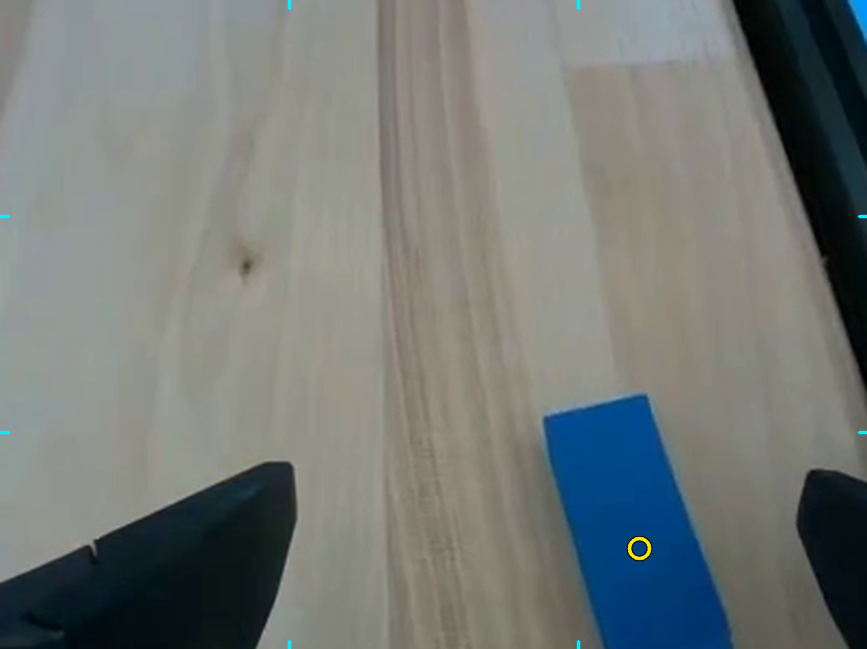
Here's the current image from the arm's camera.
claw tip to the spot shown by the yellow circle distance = 0.023 m
